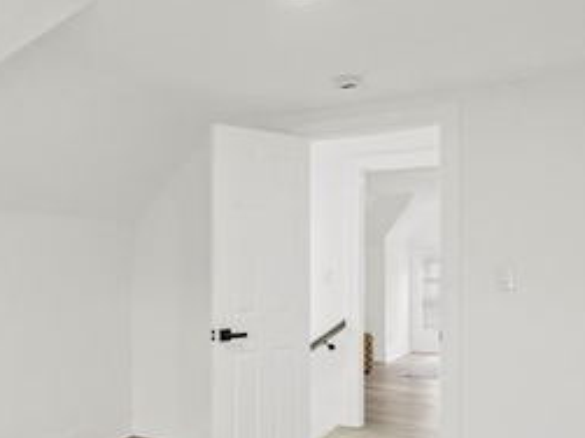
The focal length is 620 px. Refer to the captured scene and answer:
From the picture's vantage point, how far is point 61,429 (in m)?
3.75

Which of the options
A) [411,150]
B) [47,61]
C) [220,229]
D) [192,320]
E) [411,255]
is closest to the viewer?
[47,61]

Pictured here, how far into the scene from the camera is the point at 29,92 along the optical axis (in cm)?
290

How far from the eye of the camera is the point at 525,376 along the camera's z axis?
3617 millimetres

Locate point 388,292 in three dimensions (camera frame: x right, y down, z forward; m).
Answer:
(1.18, 1.05, 9.14)

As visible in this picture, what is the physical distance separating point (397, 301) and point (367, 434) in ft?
15.3

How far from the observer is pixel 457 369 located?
369 cm

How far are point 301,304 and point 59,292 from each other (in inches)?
61.3

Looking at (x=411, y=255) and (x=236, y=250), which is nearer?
(x=236, y=250)

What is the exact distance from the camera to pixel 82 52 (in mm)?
2762

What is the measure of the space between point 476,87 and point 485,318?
1221 mm

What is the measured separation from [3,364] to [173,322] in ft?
4.48

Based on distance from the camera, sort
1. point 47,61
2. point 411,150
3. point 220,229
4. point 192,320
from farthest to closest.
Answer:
point 411,150
point 192,320
point 220,229
point 47,61

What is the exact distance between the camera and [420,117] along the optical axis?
3896mm

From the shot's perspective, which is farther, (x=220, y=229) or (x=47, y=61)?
(x=220, y=229)

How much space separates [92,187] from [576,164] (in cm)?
260

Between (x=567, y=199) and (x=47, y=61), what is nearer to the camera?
(x=47, y=61)

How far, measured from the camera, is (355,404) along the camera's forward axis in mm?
5280

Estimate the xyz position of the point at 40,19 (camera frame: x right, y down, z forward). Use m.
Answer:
(-0.86, -0.69, 2.07)

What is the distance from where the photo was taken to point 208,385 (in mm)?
4294

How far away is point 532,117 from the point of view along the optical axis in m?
3.71

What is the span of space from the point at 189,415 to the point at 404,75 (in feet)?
8.40

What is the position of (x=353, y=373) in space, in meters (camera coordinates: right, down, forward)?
(0.44, 1.28, 5.29)
